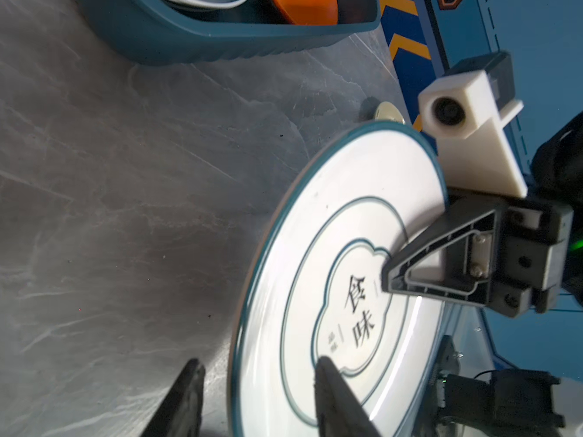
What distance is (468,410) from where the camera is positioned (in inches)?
17.99

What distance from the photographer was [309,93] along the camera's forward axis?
358 millimetres

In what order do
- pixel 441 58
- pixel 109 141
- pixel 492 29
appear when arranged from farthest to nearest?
pixel 441 58 → pixel 492 29 → pixel 109 141

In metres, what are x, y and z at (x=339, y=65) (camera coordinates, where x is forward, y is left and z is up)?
(0.425, -0.066, 0.207)

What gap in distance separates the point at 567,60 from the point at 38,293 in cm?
75.0

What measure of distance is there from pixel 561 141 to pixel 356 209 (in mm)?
190

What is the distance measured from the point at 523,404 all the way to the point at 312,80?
469 millimetres

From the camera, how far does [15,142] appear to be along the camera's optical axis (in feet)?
0.465

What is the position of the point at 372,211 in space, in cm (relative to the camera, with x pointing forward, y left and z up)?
(16.0, -4.1, 0.4)

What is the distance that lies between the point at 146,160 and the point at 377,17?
0.318m

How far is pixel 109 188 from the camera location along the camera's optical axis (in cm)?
17.6

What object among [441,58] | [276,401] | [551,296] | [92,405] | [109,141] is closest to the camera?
[276,401]

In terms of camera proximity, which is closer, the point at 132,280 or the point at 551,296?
the point at 132,280

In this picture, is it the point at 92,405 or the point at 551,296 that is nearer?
the point at 92,405

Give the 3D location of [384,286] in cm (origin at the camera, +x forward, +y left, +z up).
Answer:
(18.4, -5.4, -3.7)

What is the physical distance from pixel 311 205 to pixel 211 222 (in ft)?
0.430

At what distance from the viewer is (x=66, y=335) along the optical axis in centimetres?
15.1

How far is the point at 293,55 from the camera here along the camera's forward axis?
34.4 centimetres

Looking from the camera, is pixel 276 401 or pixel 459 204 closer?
pixel 276 401

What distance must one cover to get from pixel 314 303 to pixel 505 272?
0.472ft

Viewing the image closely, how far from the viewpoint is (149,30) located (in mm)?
154

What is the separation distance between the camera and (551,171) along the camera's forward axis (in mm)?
233

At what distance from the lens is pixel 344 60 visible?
1.446 ft
